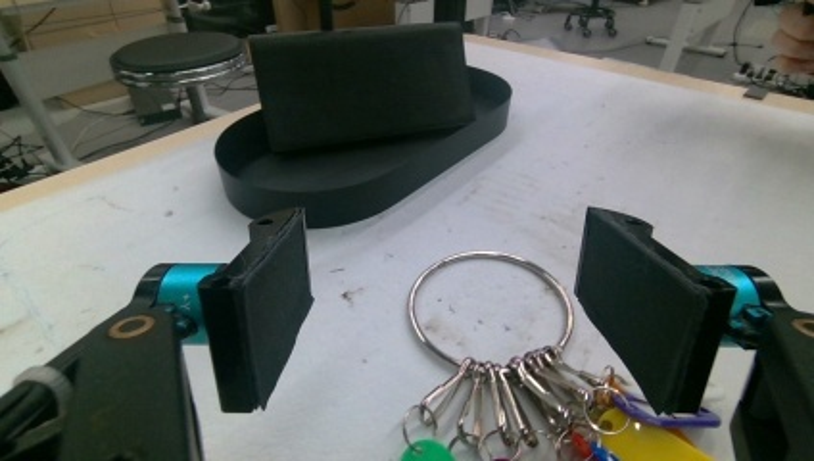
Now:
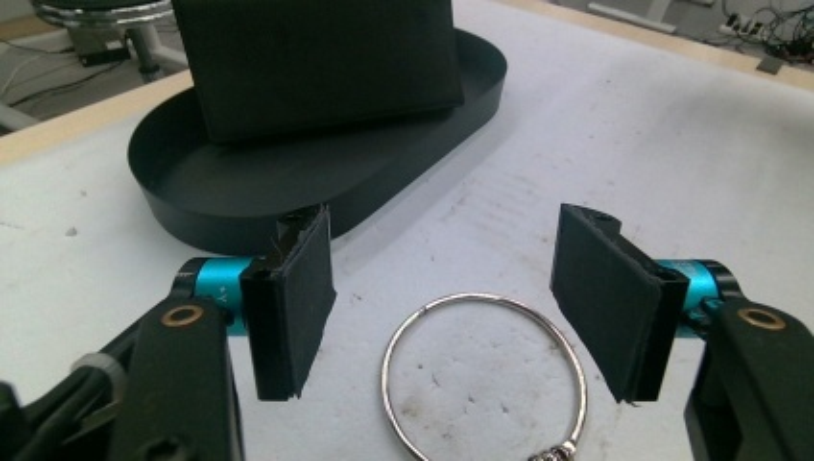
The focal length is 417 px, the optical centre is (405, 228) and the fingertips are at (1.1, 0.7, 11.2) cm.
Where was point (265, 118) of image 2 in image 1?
[315, 132]
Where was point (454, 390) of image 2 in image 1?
[466, 316]
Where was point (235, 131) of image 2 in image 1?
[291, 142]
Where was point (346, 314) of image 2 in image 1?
[380, 266]
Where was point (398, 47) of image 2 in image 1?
[420, 77]
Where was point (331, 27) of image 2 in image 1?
[367, 63]
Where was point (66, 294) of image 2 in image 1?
[168, 253]
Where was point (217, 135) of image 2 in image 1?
[277, 145]
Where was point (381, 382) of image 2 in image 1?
[408, 308]
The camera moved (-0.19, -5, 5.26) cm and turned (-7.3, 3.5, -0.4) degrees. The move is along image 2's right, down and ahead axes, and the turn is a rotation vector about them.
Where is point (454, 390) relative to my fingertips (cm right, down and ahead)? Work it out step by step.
In image 1: (466, 316)
Lens distortion: small
With the camera's turn undone = (466, 316) rotated by (7.3, -3.5, 0.4) degrees = (439, 262)
Parallax in y = 262 - 390 = -128 px
Pixels from centre = 262 - 228 = 34 px
Depth = (focal length * move down - pixels from centre * move ahead) / parallax = (417 * (-5) - 34 * 5.26) / (-128) = (-2085 - 178.84) / (-128) = -2263.84 / (-128) = 17.7 cm
Right of the camera = (x - centre x) * depth / focal length = (454 - 405) * 17.7 / 417 = 2.1 cm
Down from the camera = (y - centre y) * depth / focal length = (390 - 228) * 17.7 / 417 = 6.9 cm
Offset = (right, down, depth) - fingertips = (2.1, 6.9, 17.7) - (1.1, 0.7, 11.2) = (1.0, 6.2, 6.5) cm
Between the fingers? no
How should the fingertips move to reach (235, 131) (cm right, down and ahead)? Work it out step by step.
In image 1: (291, 142)
Lens distortion: small
With the camera's turn undone = (291, 142) rotated by (7.3, -3.5, 0.4) degrees = (259, 82)
Parallax in y = 82 - 131 = -49 px
Pixels from centre = 82 - 228 = -146 px
Depth = (focal length * move down - pixels from centre * move ahead) / parallax = (417 * (-5) - (-146) * 5.26) / (-49) = (-2085 - (-767.96)) / (-49) = -1317.04 / (-49) = 26.9 cm
Right of the camera = (x - centre x) * depth / focal length = (235 - 405) * 26.9 / 417 = -11.0 cm
Down from the camera = (y - centre y) * depth / focal length = (131 - 228) * 26.9 / 417 = -6.3 cm
Offset = (right, down, depth) - fingertips = (-11.0, -6.3, 26.9) - (1.1, 0.7, 11.2) = (-12.1, -7.0, 15.7) cm
Between the fingers? no
